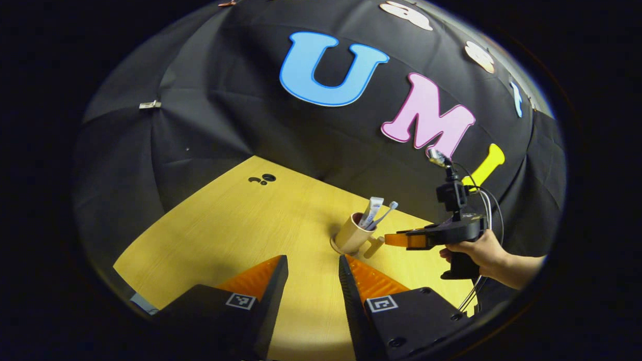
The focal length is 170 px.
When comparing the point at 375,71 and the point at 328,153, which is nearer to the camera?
the point at 375,71

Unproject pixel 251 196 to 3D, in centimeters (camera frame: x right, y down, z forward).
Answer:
(-20.9, 5.3, 46.6)

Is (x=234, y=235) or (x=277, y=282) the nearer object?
(x=277, y=282)

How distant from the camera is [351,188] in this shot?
2.345 feet

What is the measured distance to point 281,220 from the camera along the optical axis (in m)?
0.43

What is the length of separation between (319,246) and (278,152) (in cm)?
45.9

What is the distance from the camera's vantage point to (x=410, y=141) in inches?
21.22

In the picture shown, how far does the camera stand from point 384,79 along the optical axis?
1.419 ft

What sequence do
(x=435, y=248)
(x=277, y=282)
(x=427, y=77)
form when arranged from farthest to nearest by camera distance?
(x=435, y=248) → (x=427, y=77) → (x=277, y=282)

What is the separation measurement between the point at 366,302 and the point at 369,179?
0.63 m

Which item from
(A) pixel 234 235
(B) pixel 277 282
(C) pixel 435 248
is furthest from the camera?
(C) pixel 435 248

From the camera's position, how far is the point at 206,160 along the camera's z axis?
596 mm

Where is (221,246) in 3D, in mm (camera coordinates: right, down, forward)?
(-209, 156, 280)

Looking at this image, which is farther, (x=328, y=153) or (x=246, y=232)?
(x=328, y=153)

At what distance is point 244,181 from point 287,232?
0.821ft

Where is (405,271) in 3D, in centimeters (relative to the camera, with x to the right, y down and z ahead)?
(26.1, 31.1, 38.9)

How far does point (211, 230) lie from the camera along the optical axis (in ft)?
0.98

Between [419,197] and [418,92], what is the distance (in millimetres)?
512

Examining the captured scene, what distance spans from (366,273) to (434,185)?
0.70m

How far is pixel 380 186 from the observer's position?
2.239 feet

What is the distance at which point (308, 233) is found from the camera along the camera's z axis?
0.43 metres

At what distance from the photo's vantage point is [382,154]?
0.59 metres

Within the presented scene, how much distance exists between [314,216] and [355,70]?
56.1 cm
